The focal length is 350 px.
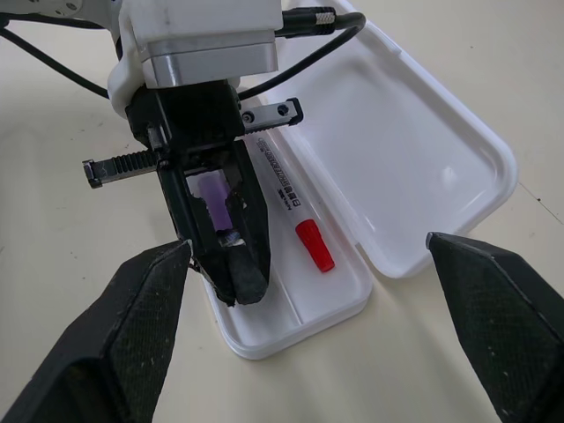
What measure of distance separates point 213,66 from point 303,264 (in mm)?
132

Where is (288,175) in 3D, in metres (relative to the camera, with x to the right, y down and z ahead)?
(0.008, -0.025, 0.244)

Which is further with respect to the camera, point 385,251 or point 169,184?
point 385,251

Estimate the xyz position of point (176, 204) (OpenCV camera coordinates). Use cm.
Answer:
(-4.5, -0.3, 15.5)

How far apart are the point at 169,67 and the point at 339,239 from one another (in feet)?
0.481

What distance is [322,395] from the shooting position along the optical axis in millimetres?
174

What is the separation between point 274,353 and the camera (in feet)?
0.603

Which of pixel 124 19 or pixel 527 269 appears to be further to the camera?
pixel 124 19

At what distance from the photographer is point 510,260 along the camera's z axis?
7.4 cm

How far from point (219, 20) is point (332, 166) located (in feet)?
0.485

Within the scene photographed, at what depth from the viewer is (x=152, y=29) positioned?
0.100 meters

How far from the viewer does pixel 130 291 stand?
6.8 cm

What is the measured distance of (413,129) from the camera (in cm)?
18.4

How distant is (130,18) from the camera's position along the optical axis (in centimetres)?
10.2

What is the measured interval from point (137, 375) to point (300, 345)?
0.440 ft

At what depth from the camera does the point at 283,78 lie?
0.217 m

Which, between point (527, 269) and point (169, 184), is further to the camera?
point (169, 184)

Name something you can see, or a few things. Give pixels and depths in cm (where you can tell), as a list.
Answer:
- open pencil case [413,166]
- purple marker [213,195]
- red marker [287,191]: 23.6 cm
